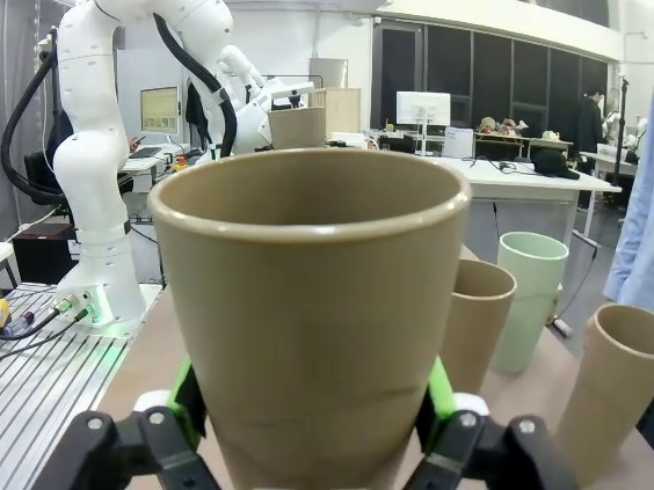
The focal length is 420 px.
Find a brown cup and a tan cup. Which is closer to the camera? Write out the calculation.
Brown cup: pixel (485, 286), depth: about 36.3 cm
Tan cup: pixel (312, 359), depth: about 7.7 cm
Comparison: 7.7 < 36.3
Closer: tan cup
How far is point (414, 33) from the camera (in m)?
5.56
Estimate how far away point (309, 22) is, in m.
5.56
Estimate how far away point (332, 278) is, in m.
0.07
